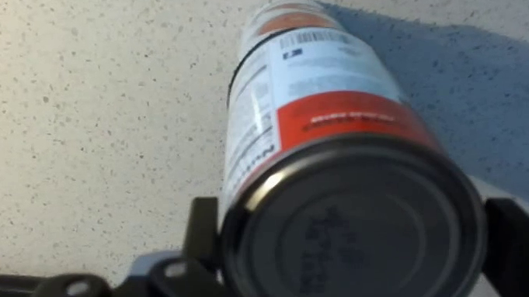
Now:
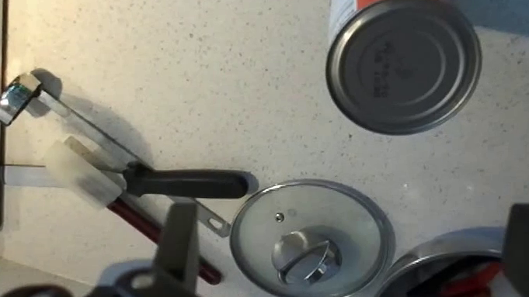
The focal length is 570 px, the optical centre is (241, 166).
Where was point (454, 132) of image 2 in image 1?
hidden
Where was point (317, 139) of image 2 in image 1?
hidden
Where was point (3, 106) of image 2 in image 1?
out of view
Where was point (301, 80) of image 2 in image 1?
[186, 175]
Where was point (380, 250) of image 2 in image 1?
out of view
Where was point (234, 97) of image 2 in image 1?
[96, 187]
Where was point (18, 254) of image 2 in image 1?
out of view
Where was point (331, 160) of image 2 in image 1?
hidden
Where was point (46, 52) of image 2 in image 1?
out of view
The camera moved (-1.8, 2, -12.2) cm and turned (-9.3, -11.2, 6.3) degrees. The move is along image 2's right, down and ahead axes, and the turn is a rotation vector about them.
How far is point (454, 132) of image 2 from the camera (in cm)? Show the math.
Same point in image 1: hidden, so can't triangulate
Depth ≈ 53.3 cm
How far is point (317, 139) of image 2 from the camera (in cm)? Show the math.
Same point in image 1: hidden, so can't triangulate
Depth ≈ 55.8 cm
